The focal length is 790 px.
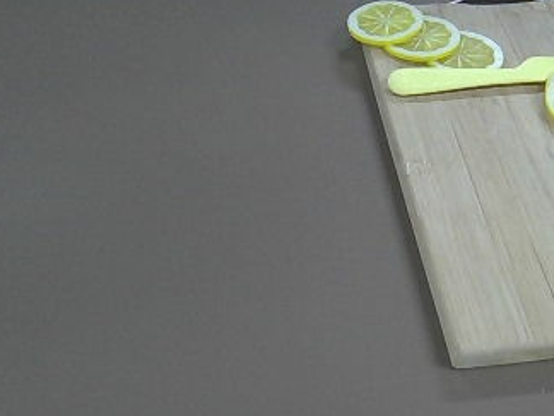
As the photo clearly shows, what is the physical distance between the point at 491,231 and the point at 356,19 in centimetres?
22.6

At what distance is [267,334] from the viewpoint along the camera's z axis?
43.9cm

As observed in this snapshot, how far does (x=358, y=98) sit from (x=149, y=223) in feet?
0.608

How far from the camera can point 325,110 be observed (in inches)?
22.64

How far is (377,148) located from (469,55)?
0.106 meters

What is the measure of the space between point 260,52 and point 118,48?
108 millimetres

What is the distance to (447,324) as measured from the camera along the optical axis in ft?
1.399

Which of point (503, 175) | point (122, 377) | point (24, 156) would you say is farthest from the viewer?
point (24, 156)

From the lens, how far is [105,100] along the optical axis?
584 millimetres

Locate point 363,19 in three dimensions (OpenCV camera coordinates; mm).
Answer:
(66, -143, 615)

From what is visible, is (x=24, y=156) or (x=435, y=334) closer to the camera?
(x=435, y=334)

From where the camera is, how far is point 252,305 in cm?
45.3

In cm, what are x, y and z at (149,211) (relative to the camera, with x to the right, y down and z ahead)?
(-8.0, 0.3, 50.6)

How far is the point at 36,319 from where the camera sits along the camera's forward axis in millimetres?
449

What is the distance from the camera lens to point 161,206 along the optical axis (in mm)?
510

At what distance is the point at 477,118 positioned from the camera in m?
0.540

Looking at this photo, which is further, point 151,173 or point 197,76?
point 197,76

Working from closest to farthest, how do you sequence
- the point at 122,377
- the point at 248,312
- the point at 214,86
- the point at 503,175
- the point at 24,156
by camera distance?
the point at 122,377
the point at 248,312
the point at 503,175
the point at 24,156
the point at 214,86

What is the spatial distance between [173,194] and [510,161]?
0.718 feet

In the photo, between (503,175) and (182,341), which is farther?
(503,175)

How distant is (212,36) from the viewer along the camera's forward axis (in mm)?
637

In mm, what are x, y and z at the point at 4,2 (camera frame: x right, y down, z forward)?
(-218, -163, 671)

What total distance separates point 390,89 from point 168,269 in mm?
205
